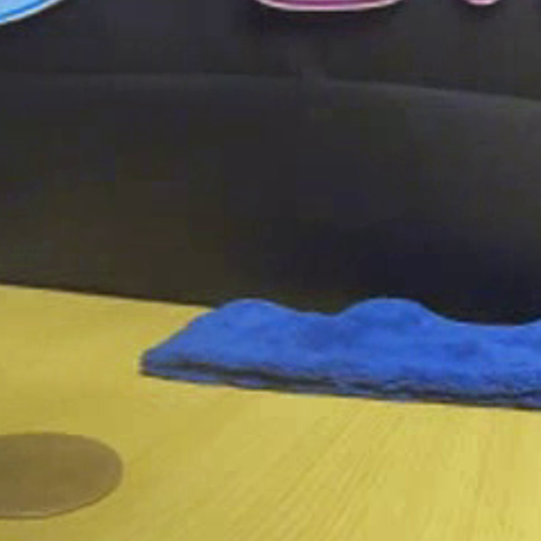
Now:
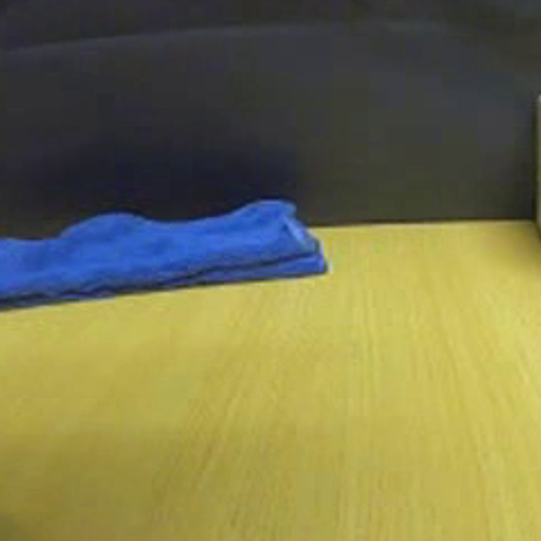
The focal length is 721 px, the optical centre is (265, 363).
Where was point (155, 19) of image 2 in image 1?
[518, 81]
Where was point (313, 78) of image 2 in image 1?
out of view
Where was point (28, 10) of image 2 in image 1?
[381, 38]
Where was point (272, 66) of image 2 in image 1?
out of view
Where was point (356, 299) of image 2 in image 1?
out of view
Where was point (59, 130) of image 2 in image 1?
[380, 186]
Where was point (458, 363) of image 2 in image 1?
out of view
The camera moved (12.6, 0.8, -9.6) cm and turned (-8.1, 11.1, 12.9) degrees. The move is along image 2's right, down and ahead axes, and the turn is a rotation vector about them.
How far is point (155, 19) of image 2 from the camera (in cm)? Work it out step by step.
Match in image 1: (518, 81)
Lens distortion: too large to triangulate
Depth ≈ 53.4 cm
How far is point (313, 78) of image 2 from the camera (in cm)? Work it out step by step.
Match in image 1: out of view, so can't triangulate
Depth ≈ 56.6 cm
